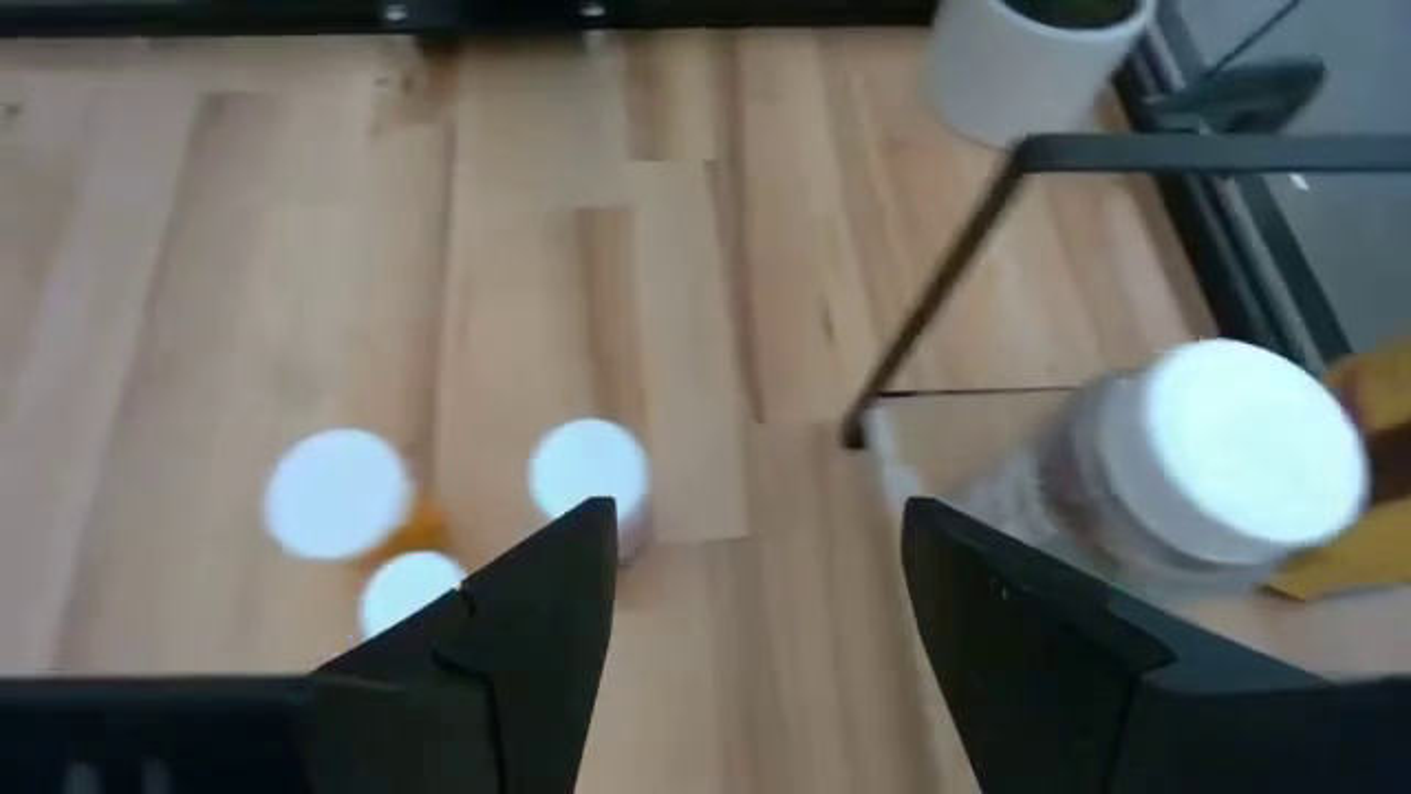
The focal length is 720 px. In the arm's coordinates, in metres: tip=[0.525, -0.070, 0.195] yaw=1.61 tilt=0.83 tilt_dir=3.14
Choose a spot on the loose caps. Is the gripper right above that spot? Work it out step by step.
Loose caps: at (589, 477)
Where the gripper would land: (709, 671)
Error right in the picture ≈ -0.043 m
Error up in the picture ≈ 0.050 m
Picture right, in the arm's axes = (cos(yaw), sin(yaw)) = (cos(1.61), sin(1.61)) = (-0.039, 0.999)
Picture up, in the arm's axes = (-sin(yaw), cos(yaw)) = (-0.999, -0.039)
Move = error right × picture right + error up × picture up = -0.043 × (-0.039, 0.999) + 0.050 × (-0.999, -0.039) = (-0.048, -0.045) m
New position = tip + move = (0.525, -0.070) + (-0.048, -0.045) = (0.477, -0.115) m
Length of the move = √((-0.048)² + (-0.045)²) = 0.066 m
Lined up (within 0.02 m)? 0.066 ≥ 0.02, so no
